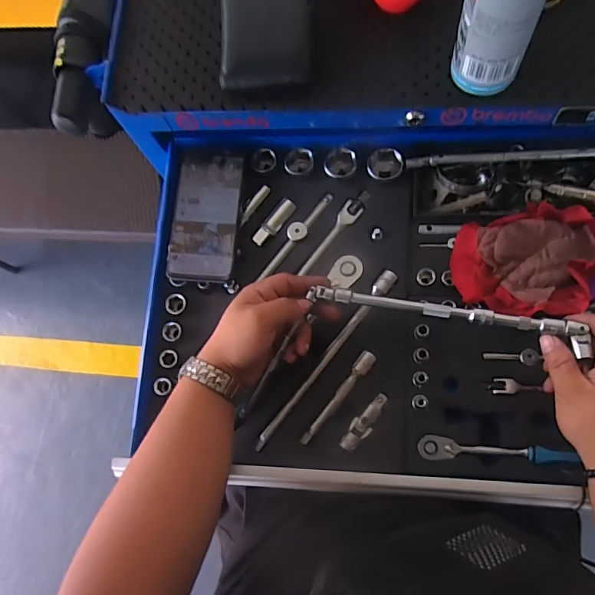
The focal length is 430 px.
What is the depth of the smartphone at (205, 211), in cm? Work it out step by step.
Edge pixels: (215, 155), (197, 281)
Physical size parallel to the image plane ~ 14.8 cm
Size in pixels = sqrt((215 - 197)**2 + (281 - 155)**2) = 127 px
Depth = focal length * physical size / size in pixels = 430 * 14.8 / 127 = 50.1 cm
